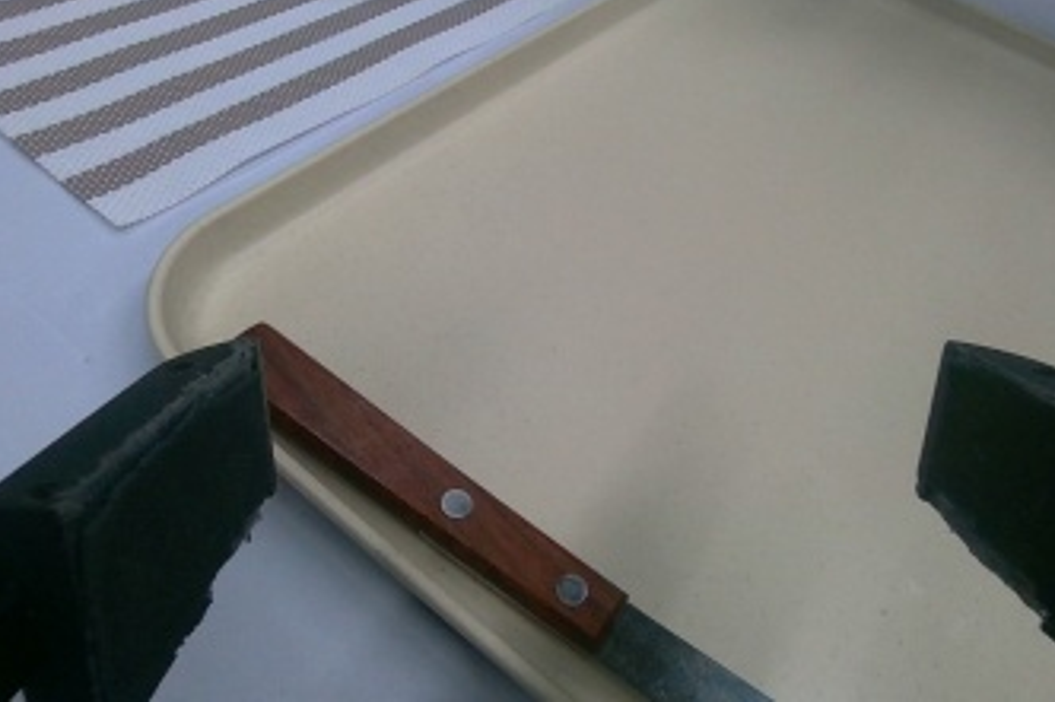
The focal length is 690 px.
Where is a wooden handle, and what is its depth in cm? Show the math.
Pixel: (325, 417)
Endpoints: (402, 517), (444, 461)
Size in pixels = √((444 − 402)² + (517 − 461)²) = 70 px
Actual size ≈ 1.4 cm
Depth = focal length × actual size ÷ size in pixels = 690 × 1.4 ÷ 70 = 13.8 cm
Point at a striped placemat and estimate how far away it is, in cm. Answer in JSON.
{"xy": [154, 58], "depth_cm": 22.3}
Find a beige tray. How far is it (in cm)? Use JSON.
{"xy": [640, 265], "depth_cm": 20.2}
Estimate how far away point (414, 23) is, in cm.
26.3
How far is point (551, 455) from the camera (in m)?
0.159
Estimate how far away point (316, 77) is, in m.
0.232
